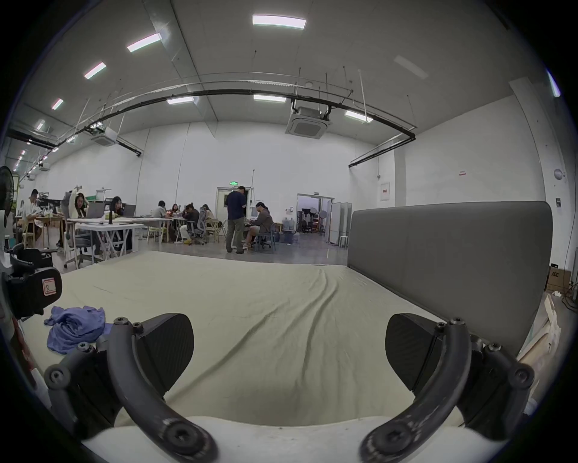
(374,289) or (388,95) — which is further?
(388,95)

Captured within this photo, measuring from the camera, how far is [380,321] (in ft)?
1.853

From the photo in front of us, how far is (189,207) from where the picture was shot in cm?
437.4

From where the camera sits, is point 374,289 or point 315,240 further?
point 315,240

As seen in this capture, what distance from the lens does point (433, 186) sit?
5.040 meters

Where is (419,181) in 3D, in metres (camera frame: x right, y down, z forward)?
(5.640, -2.153, 5.811)

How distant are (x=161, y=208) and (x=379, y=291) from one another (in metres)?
5.376

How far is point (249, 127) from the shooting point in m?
6.736

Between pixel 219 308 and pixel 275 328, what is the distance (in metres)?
0.247

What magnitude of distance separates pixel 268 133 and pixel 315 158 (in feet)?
8.100

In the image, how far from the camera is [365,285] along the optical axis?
97.3 centimetres

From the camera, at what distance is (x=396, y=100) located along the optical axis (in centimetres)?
383.0

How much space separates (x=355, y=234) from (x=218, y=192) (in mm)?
6731

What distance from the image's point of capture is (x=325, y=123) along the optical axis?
11.735 feet

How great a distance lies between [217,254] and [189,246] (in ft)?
3.929

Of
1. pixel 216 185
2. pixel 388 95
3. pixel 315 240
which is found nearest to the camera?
pixel 388 95

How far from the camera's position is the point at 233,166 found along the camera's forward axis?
681.8 cm

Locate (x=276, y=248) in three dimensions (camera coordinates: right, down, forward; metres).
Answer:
(-0.384, 0.523, 5.312)

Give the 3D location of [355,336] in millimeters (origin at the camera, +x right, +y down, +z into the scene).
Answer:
(226, 354, 480)

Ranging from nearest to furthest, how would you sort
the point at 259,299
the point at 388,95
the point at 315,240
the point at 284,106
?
the point at 259,299 < the point at 388,95 < the point at 284,106 < the point at 315,240

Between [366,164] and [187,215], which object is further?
[366,164]

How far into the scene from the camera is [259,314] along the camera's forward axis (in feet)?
1.989

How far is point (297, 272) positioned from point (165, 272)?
3.022 feet
